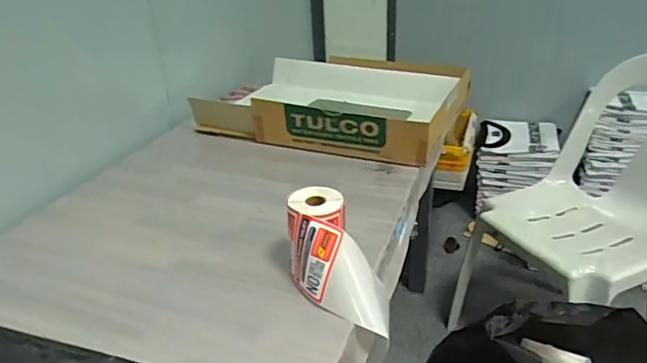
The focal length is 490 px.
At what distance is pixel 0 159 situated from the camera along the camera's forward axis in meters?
1.046

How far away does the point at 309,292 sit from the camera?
62.5 cm

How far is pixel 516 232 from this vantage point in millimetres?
1140

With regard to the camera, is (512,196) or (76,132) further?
(512,196)

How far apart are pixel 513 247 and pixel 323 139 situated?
53.4 cm

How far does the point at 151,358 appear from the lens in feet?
1.823

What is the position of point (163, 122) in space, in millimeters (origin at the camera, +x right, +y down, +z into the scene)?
(-370, -138, 1135)

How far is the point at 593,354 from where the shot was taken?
2.975 feet

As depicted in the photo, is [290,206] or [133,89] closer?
[290,206]

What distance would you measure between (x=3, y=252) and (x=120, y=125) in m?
0.436

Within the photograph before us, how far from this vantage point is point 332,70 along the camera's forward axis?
50.79 inches

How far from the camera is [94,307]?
2.077ft

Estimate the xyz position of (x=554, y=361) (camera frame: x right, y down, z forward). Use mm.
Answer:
(436, 341, 927)

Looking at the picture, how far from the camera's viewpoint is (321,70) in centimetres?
130.1

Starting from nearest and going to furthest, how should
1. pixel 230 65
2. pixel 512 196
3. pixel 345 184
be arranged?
pixel 345 184
pixel 512 196
pixel 230 65

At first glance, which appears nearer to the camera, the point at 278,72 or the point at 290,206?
the point at 290,206

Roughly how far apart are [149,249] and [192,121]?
44.7 centimetres

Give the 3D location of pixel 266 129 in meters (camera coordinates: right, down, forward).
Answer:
(-0.120, -0.111, 1.040)

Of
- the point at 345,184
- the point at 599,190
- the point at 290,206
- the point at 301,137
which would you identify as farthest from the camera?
the point at 599,190

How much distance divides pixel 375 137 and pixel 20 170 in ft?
2.543

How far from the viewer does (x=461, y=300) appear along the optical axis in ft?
4.668

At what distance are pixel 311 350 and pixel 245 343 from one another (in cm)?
7.7

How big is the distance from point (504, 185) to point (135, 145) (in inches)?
48.89
